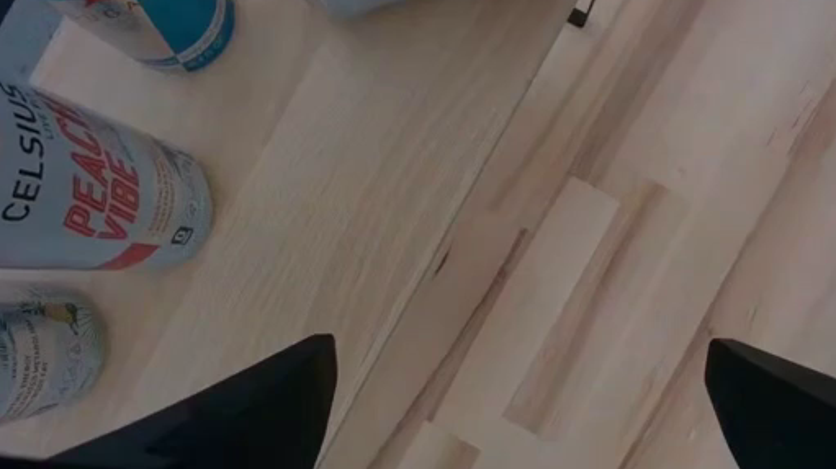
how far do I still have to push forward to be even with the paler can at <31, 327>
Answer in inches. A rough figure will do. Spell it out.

three inches

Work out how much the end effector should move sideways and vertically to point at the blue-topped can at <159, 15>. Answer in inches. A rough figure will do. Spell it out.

five inches left and three inches up

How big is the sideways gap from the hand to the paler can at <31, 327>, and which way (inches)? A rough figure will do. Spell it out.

seven inches left

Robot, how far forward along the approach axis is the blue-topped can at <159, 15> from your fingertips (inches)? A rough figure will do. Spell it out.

five inches

